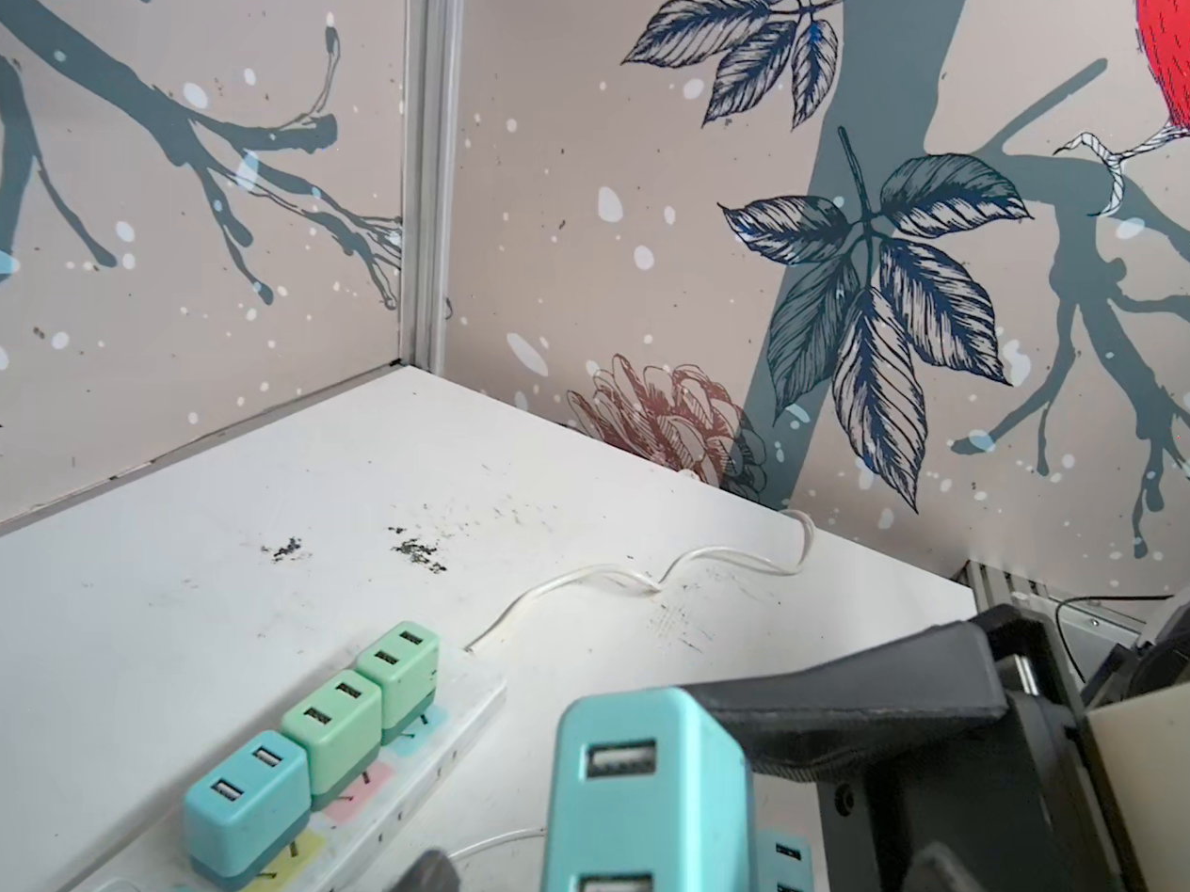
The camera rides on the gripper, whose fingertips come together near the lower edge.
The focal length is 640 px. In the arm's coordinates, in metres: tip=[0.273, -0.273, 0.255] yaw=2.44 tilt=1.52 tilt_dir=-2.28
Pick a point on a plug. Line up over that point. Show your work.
Plug: at (644, 839)
Where the gripper would land: (674, 877)
Error right in the picture ≈ -0.005 m
Error up in the picture ≈ 0.003 m
Picture right, in the arm's axes = (cos(yaw), sin(yaw)) = (cos(2.44), sin(2.44)) = (-0.764, 0.645)
Picture up, in the arm's axes = (-sin(yaw), cos(yaw)) = (-0.645, -0.764)
Move = error right * picture right + error up * picture up = -0.005 * (-0.764, 0.645) + 0.003 * (-0.645, -0.764) = (0.002, -0.006) m
New position = tip + move = (0.273, -0.273) + (0.002, -0.006) = (0.275, -0.279) m
Distance to move = sqrt(0.002^2 + (-0.006)^2) = 0.006 m
Lined up to begin with (within 0.02 m)? 0.006 < 0.02, so yes
